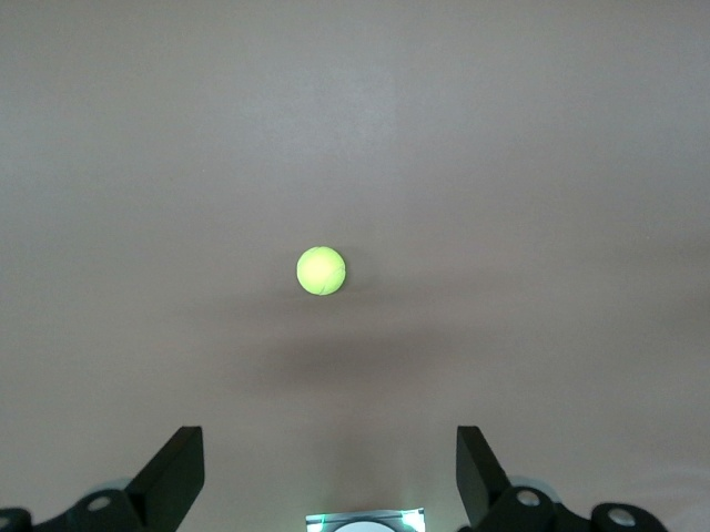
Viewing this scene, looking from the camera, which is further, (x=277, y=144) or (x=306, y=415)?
(x=306, y=415)

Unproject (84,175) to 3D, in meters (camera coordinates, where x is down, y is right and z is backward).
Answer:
(-0.131, -0.375, -0.585)

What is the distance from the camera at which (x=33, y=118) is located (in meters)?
0.568

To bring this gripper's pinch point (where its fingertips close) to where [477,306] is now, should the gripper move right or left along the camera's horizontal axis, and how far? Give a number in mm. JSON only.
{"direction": "right", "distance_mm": 184}

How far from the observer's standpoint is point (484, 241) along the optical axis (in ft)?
1.991

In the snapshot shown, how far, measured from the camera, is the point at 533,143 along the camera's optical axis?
1.899 ft

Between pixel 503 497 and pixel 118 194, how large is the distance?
2.063 feet

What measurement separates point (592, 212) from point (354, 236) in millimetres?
336

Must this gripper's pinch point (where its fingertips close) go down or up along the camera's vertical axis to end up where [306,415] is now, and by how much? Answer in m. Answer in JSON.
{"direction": "down", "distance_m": 0.160}

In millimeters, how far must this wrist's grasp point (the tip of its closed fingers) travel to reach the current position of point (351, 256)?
455

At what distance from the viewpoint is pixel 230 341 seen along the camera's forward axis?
636 millimetres

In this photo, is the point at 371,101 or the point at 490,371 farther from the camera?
the point at 490,371

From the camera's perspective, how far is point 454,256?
0.612 meters

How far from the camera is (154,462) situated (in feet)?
0.404

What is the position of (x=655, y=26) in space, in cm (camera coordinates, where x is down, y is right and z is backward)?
(-31.5, 38.1, -54.9)

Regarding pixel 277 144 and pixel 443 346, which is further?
pixel 443 346

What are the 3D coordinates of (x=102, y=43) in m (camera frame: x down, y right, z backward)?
(-0.293, -0.330, -0.550)

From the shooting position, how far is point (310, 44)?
551mm

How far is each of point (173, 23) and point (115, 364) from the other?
1.589 feet

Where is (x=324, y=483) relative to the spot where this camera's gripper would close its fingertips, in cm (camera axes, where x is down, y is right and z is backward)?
(28.1, -4.4, -52.4)

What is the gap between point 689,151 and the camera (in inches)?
22.93

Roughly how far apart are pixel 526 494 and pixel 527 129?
563 millimetres

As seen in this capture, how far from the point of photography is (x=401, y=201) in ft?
1.952

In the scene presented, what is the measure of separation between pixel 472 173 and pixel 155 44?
1.468ft

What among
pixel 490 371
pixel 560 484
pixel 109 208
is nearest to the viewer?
pixel 109 208

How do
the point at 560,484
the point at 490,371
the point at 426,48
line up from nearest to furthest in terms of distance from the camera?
the point at 426,48 → the point at 490,371 → the point at 560,484

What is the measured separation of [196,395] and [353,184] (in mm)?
396
